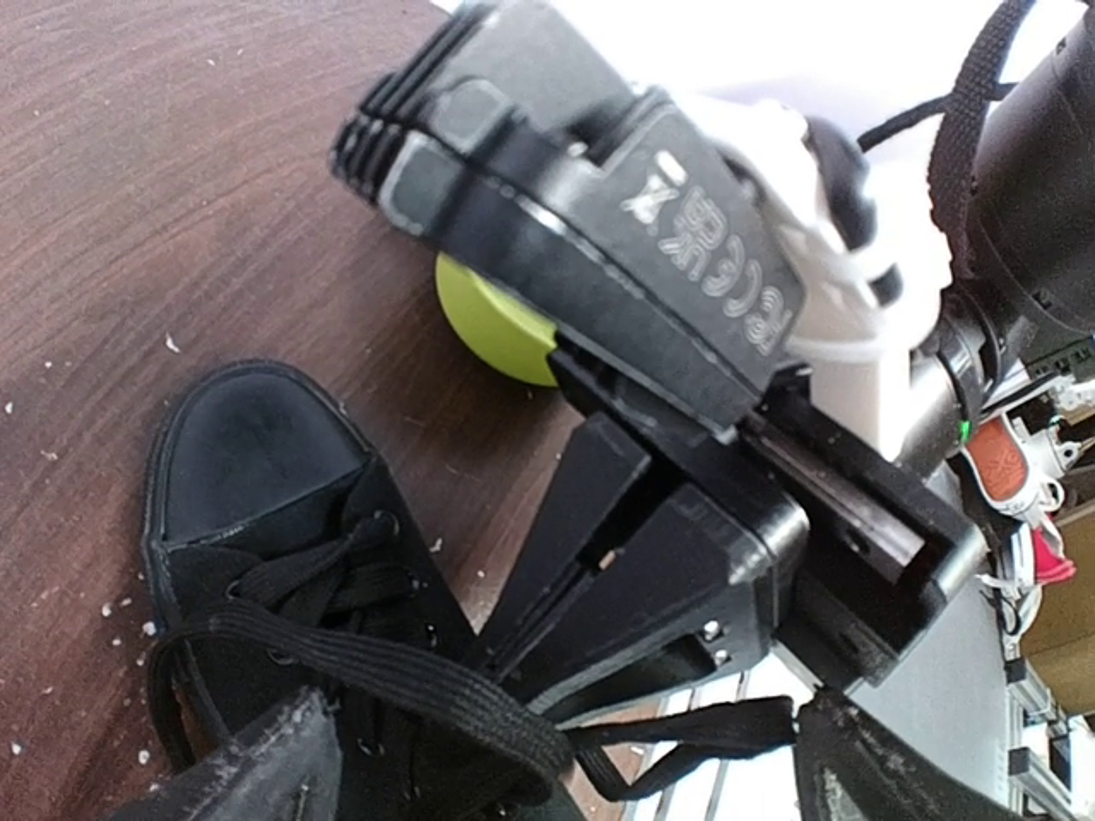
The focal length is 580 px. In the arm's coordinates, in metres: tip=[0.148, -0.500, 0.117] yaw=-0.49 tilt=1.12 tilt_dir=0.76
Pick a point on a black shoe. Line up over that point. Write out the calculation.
Black shoe: pixel (295, 577)
Where the gripper would land: (535, 729)
Offset right in the image ≈ -0.046 m
Offset up in the image ≈ 0.032 m
Image right, in the arm's axes = (cos(yaw), sin(yaw)) = (cos(-0.49), sin(-0.49)) = (0.882, -0.471)
Image up, in the arm's axes = (-sin(yaw), cos(yaw)) = (0.471, 0.882)
Move = offset right * image right + offset up * image up = -0.046 * (0.882, -0.471) + 0.032 * (0.471, 0.882) = (-0.025, 0.050) m
Target = tip + move = (0.148, -0.500) + (-0.025, 0.050) = (0.123, -0.450) m
Length of the move = sqrt((-0.025)^2 + 0.050^2) = 0.056 m
Lined up before the move (within 0.02 m)? 0.056 >= 0.02, so no
